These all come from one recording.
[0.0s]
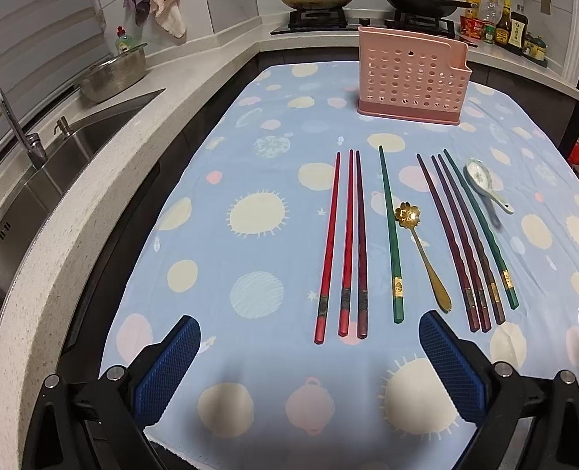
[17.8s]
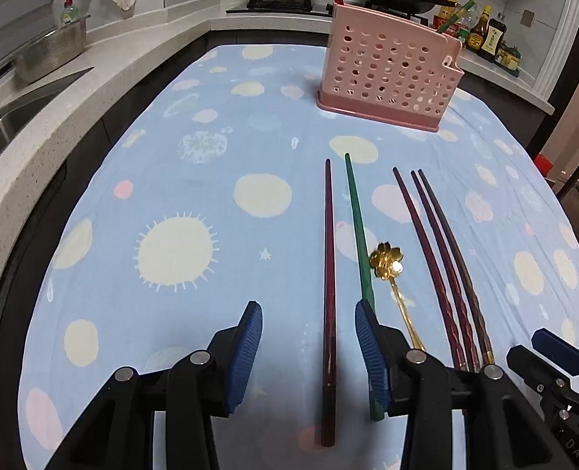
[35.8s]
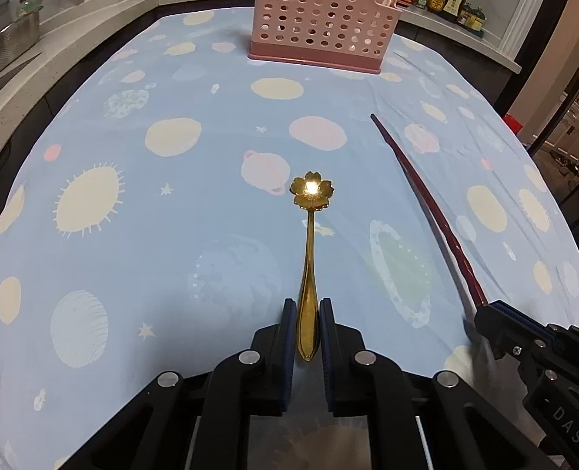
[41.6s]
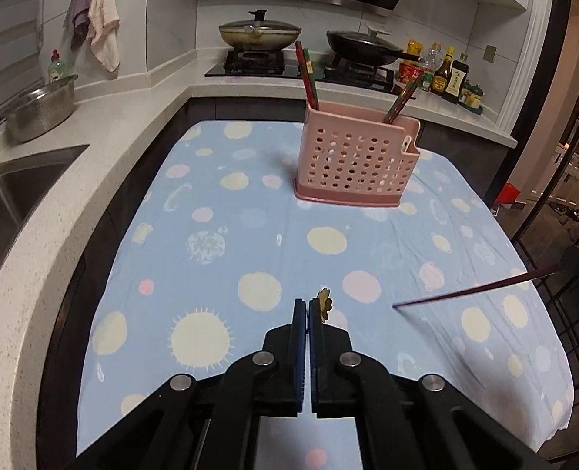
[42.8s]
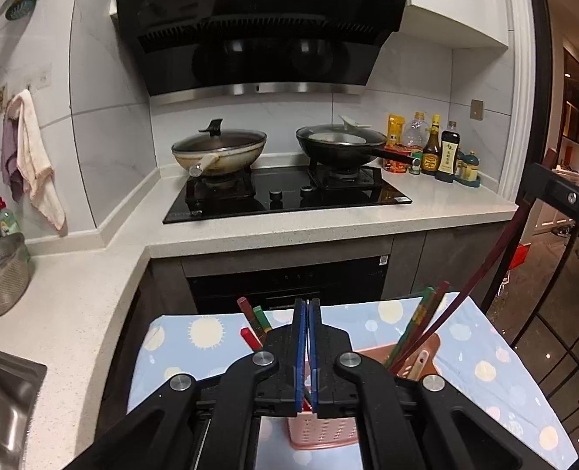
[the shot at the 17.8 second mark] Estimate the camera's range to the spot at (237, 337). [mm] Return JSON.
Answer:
{"estimate_mm": 93}
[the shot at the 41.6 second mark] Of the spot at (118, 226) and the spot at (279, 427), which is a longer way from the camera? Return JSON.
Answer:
{"estimate": "spot at (118, 226)"}
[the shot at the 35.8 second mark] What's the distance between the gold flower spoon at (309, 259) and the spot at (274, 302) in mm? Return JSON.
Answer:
{"estimate_mm": 33}
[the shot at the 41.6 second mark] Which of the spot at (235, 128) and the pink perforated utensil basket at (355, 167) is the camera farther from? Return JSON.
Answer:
{"estimate": "spot at (235, 128)"}
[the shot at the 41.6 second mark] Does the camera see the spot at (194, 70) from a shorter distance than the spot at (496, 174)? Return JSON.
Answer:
{"estimate": true}
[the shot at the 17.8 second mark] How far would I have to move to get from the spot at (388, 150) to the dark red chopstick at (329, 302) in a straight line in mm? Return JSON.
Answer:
{"estimate_mm": 198}
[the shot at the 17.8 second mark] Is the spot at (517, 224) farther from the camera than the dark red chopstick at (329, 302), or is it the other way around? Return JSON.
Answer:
{"estimate": "spot at (517, 224)"}
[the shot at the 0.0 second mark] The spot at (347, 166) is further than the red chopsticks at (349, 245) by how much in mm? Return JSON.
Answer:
{"estimate_mm": 73}
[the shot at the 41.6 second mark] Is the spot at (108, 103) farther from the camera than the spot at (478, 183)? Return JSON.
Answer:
{"estimate": false}
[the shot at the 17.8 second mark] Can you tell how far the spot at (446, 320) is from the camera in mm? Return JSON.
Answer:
{"estimate_mm": 166}
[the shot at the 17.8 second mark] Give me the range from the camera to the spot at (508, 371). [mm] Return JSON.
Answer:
{"estimate_mm": 138}
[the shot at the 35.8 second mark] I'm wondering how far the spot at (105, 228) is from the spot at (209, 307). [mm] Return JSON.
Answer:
{"estimate_mm": 92}
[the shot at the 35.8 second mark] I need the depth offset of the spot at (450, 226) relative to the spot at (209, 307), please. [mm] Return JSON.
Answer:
{"estimate_mm": 48}
